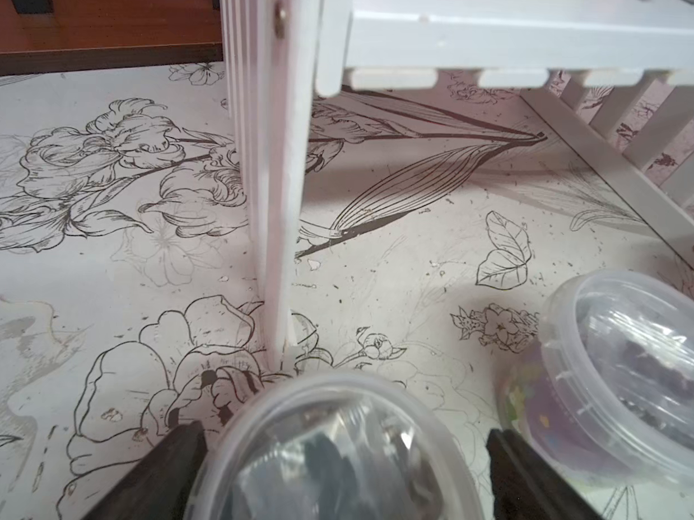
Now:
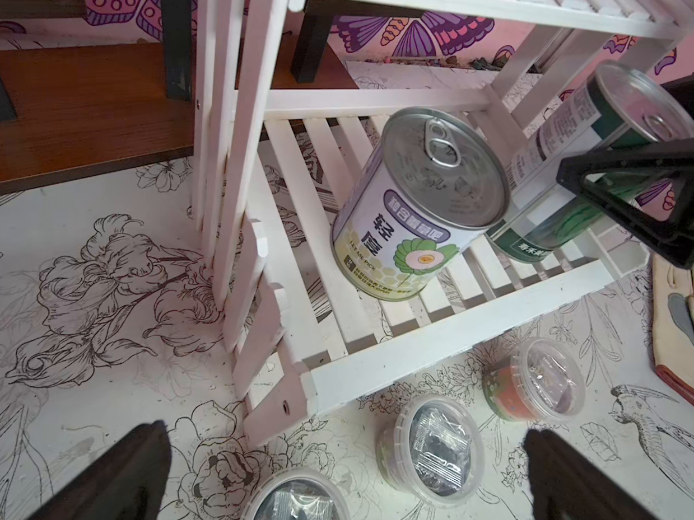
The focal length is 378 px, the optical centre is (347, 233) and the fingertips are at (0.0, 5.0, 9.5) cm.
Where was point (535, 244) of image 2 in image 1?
out of view
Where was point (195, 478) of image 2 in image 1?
[175, 399]
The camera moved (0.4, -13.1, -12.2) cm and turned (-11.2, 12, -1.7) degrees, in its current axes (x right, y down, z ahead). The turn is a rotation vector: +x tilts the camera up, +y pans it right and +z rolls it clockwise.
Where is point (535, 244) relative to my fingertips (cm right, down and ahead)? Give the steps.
Same point in image 1: out of view, so can't triangulate
Depth by eye ~ 27.6 cm
Right of the camera = (x - centre x) * depth / focal length = (535 - 347) * 27.6 / 378 = 13.7 cm
Down from the camera = (y - centre y) * depth / focal length = (244 - 233) * 27.6 / 378 = 0.8 cm
From the fingertips = (right, down, depth) - fingertips = (13.7, 0.8, 27.6) - (0.0, 5.0, 9.5) = (13.7, -4.2, 18.1) cm
Between the fingers? no
